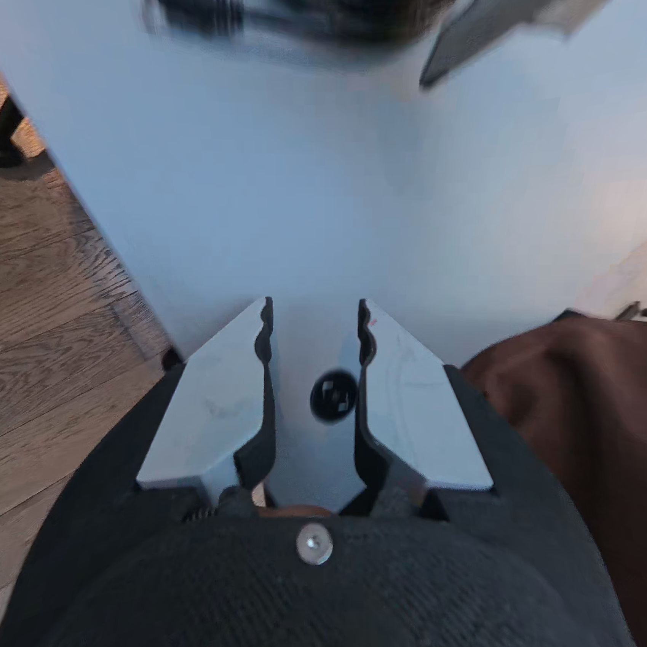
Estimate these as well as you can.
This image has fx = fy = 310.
How far from the camera would you say the spot at pixel (1, 381) is? Round it. Tell me briefly.
=> Roughly 0.67 meters.
Is the spot at pixel (414, 347) less than 0.14 meters out from the lens?
=> yes
How far away from the viewer does the spot at pixel (149, 205) sit? Round it. Tell me briefly.
=> Looks like 0.14 meters.
Is the spot at pixel (635, 287) in excess of 0.2 meters from the lens?
=> yes
Let me know the depth of the spot at pixel (451, 104). Round it. Tell me briefly.
=> That's 0.21 meters.
